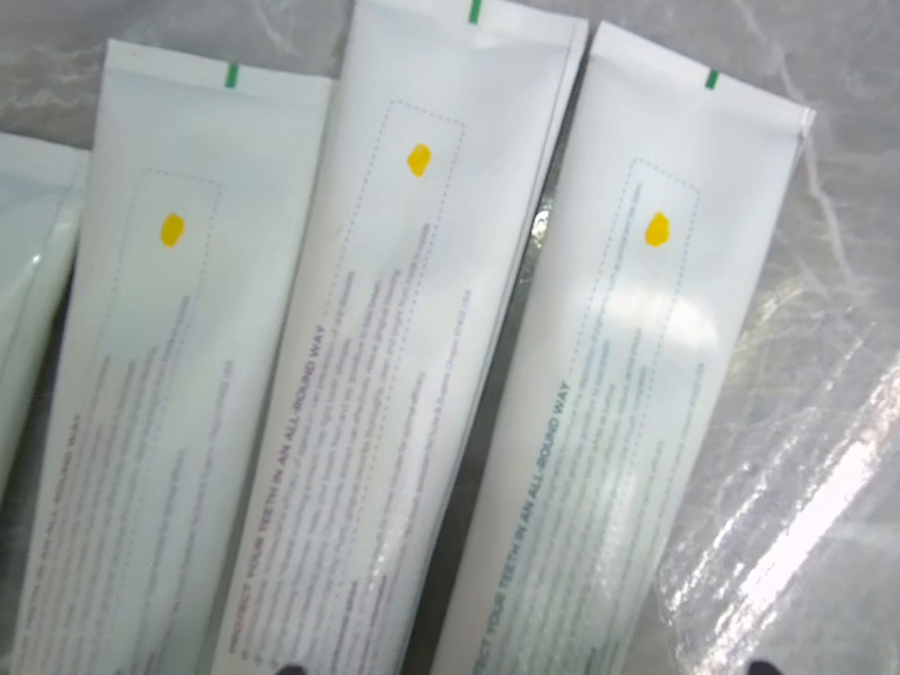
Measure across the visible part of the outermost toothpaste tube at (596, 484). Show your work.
Actual size: about 4.2 cm
Opposite edges: (485, 453), (679, 508)
Apparent size = sqrt((679 - 485)^2 + (508 - 453)^2) = 202 px
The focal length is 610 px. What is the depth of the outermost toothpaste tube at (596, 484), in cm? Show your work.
Distance from the camera = focal length * actual size / apparent size = 610 * 4.2 / 202 = 12.7 cm
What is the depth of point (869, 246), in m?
0.132
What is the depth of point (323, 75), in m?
0.132
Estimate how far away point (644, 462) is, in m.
0.127
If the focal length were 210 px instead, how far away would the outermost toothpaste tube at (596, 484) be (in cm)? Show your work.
Distance from the camera = focal length * actual size / apparent size = 210 * 4.2 / 202 = 4.4 cm
